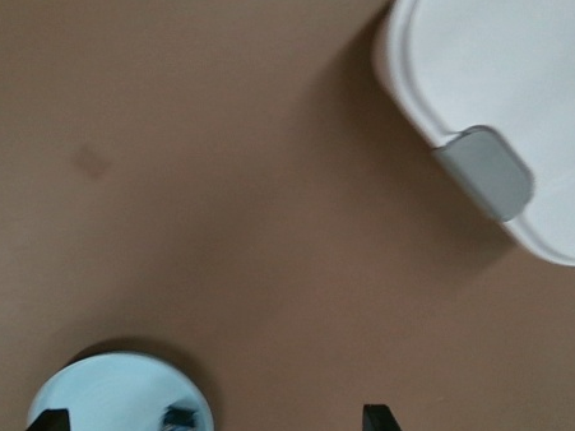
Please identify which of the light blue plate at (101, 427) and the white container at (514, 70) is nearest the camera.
white container
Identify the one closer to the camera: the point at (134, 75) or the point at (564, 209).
point at (564, 209)
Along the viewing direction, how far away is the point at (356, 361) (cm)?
51.9
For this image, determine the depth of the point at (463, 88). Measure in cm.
29.8
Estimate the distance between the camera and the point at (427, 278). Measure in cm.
50.2
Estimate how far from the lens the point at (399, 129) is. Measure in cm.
45.8
